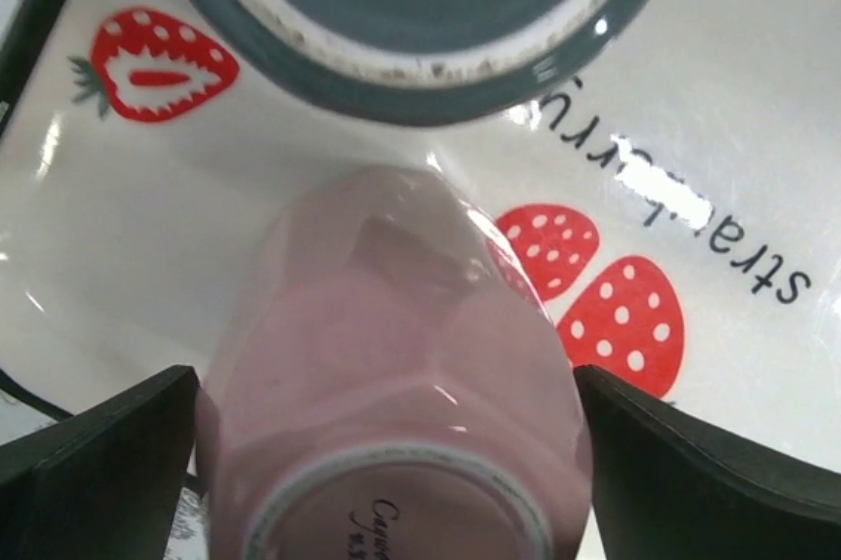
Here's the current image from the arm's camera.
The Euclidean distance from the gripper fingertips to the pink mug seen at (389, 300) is 4.8cm.
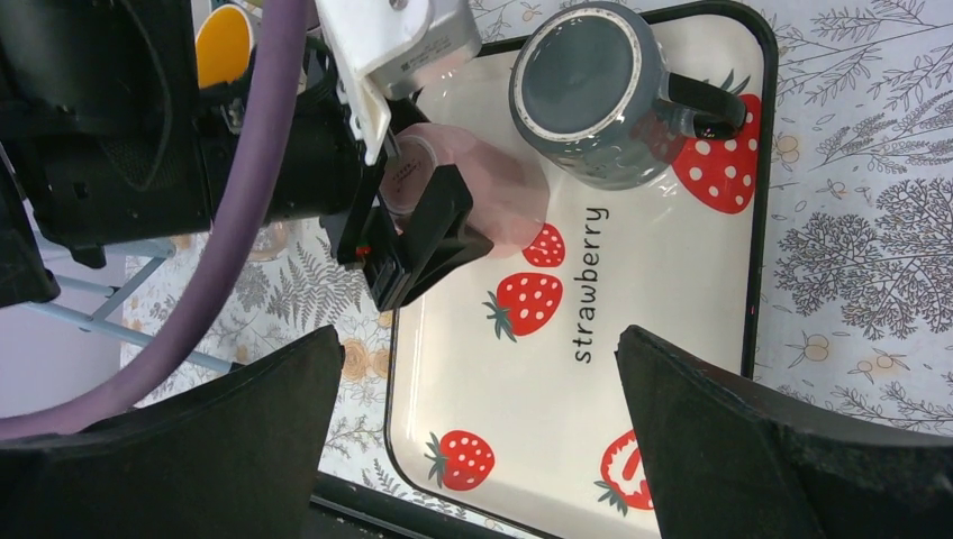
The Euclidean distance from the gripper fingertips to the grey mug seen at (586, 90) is 16.5cm.
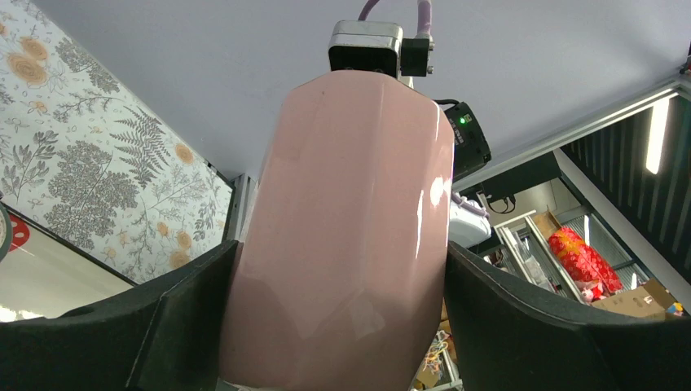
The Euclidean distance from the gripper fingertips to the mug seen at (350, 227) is 4.5cm.
